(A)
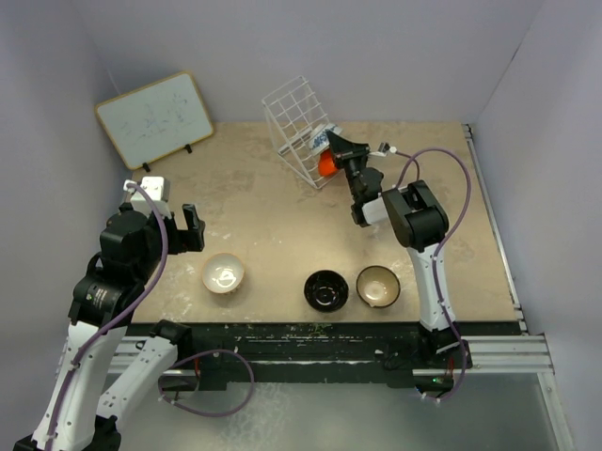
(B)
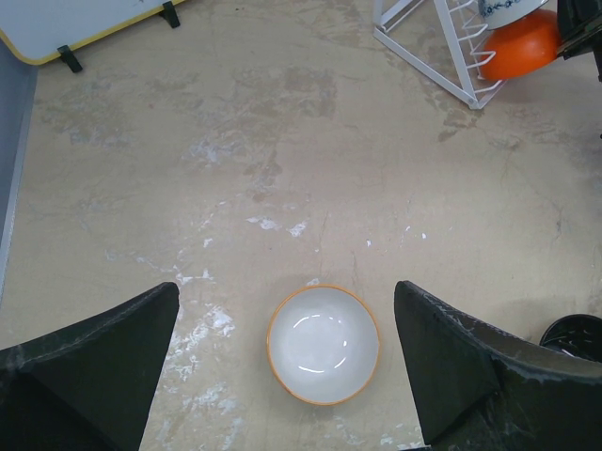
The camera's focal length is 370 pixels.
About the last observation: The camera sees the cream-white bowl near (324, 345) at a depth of 15in.
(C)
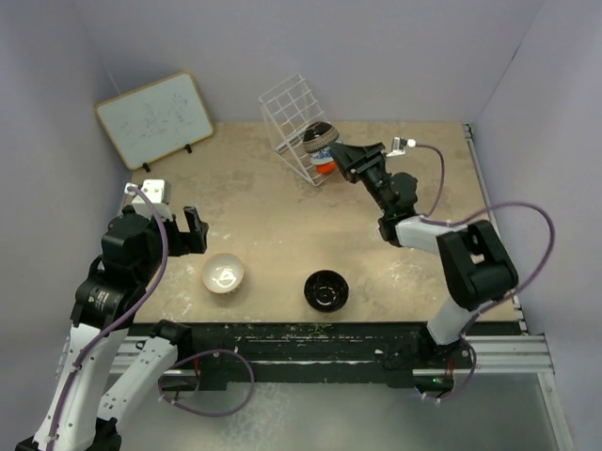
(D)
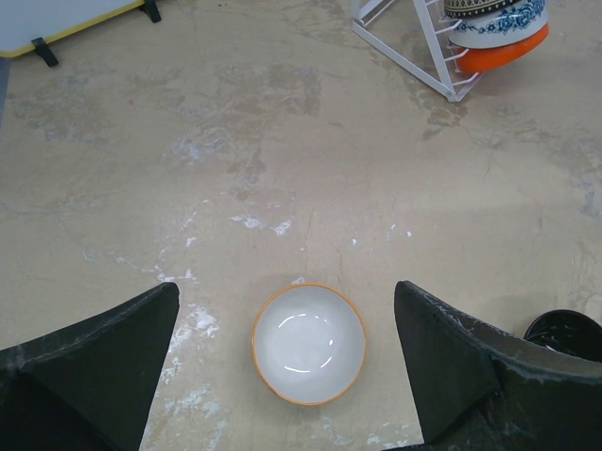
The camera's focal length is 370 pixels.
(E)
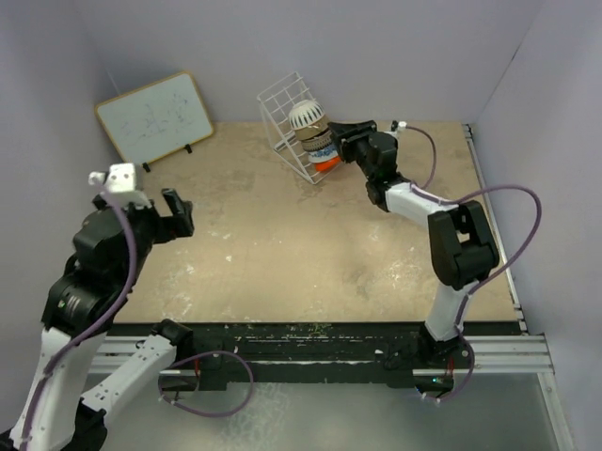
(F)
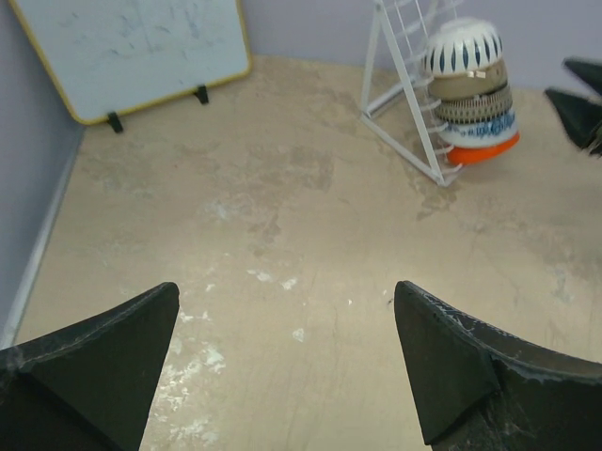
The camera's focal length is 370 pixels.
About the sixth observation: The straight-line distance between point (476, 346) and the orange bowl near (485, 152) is 22in.
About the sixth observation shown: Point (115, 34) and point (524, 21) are 27in apart.
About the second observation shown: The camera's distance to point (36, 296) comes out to 15in.
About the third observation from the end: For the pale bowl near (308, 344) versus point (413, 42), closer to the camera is the pale bowl near (308, 344).
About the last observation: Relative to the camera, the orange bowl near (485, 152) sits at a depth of 22in.
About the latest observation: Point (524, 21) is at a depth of 26in.
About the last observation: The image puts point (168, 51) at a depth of 22in.
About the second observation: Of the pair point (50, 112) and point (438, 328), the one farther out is point (50, 112).
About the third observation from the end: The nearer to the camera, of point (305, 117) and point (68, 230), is point (68, 230).
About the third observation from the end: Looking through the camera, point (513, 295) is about 18in away.
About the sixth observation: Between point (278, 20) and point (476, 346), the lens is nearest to point (476, 346).
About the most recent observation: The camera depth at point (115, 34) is 20in.
